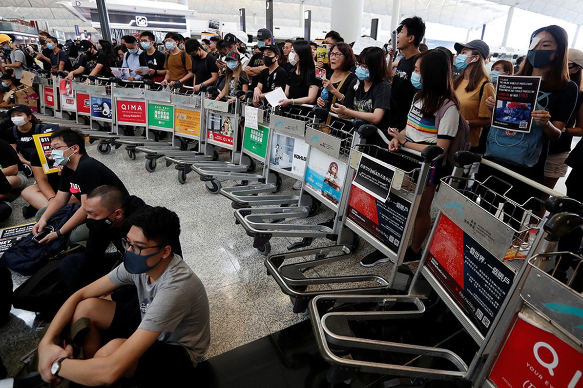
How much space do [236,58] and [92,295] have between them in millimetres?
3953

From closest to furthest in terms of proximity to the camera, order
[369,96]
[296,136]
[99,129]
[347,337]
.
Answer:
[347,337], [369,96], [296,136], [99,129]

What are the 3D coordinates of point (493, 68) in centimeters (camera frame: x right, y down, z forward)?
(259, -161, 418)

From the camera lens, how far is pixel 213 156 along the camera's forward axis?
15.8 feet

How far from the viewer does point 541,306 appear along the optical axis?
1.05 meters

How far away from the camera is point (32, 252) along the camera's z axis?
8.38ft

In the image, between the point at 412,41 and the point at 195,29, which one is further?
the point at 195,29

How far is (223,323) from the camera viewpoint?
7.18 ft

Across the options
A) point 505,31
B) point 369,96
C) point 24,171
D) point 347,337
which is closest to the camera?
point 347,337

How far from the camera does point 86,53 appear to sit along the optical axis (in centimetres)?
760

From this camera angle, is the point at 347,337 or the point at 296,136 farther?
the point at 296,136

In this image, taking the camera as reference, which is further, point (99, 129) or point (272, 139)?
point (99, 129)

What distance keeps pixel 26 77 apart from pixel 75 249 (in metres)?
6.42

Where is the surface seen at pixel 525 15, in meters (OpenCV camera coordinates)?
(23.35, -17.88, 32.65)

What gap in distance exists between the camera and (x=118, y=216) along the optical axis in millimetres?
2201

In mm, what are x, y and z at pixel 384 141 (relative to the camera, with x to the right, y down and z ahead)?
(713, -402, 2505)

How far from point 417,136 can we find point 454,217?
94cm

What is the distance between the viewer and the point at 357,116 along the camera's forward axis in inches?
107

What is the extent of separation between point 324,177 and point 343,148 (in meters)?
0.32

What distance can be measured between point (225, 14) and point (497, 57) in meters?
33.0

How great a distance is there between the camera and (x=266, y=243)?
2.90 m

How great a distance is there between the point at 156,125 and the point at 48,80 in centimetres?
382

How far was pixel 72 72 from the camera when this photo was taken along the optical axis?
21.6 feet
